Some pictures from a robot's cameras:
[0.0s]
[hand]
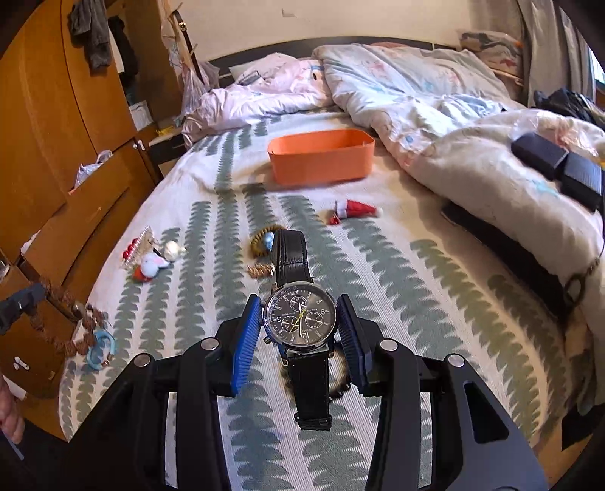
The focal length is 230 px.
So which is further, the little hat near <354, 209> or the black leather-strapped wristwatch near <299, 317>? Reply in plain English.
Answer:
The little hat lies farther out.
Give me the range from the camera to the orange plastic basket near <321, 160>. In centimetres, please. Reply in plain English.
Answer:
Maybe 39.2 centimetres.
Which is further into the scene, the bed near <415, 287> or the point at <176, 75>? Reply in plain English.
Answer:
The point at <176, 75> is farther.
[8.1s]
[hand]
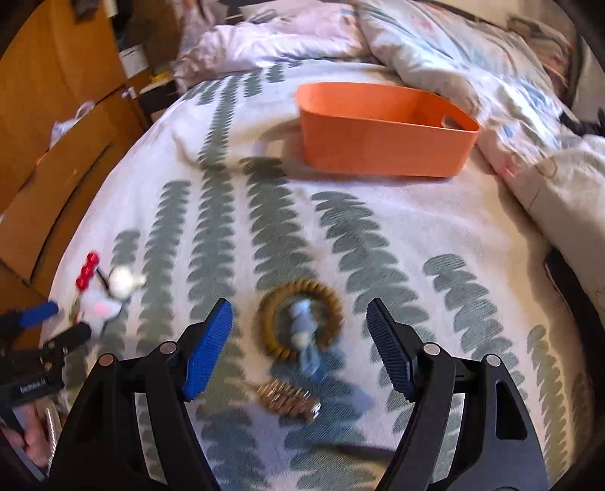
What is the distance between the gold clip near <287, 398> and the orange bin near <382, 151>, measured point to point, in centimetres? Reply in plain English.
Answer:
The distance is about 21.3 centimetres.
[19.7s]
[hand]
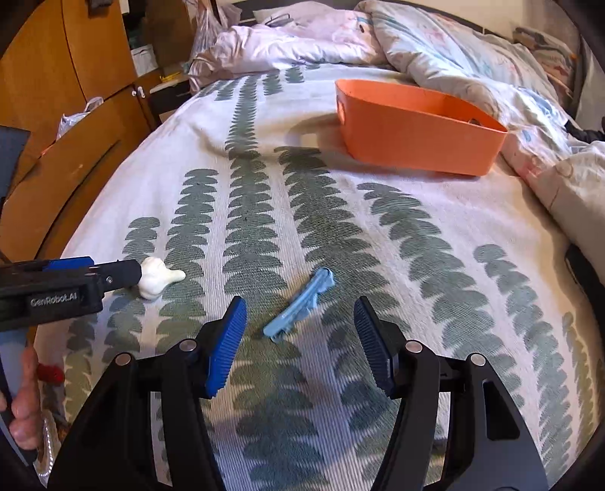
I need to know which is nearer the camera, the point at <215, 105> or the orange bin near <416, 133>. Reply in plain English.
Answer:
Should be the orange bin near <416, 133>.
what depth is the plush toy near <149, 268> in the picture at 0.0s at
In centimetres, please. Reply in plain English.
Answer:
Its depth is about 31.9 centimetres.
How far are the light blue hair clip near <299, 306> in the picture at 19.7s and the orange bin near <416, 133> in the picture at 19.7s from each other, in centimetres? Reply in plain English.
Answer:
Somewhere around 17.8 centimetres.
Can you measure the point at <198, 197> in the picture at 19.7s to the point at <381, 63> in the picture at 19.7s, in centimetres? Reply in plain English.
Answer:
Roughly 80.3 centimetres in a straight line.
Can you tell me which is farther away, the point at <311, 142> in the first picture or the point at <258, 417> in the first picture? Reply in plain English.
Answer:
That's the point at <311, 142> in the first picture.
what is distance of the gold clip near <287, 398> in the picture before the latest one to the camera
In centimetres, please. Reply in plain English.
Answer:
I'd say 11.9 centimetres.
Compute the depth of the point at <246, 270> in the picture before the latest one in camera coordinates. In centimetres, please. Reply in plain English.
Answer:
Its depth is about 19.1 centimetres.
